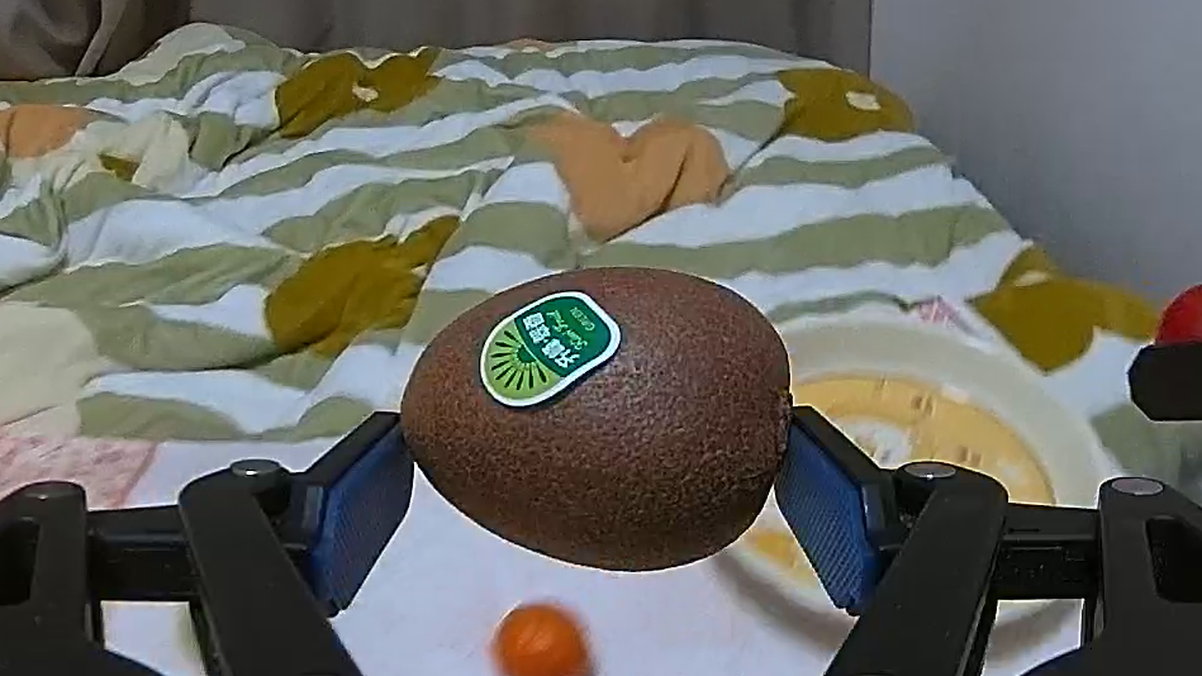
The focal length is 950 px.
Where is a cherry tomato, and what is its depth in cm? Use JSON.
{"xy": [542, 650], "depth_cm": 31.6}
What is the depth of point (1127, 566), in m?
0.077
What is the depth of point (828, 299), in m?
0.847
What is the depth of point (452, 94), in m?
1.201
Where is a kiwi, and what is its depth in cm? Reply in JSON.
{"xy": [647, 455], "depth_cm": 12.5}
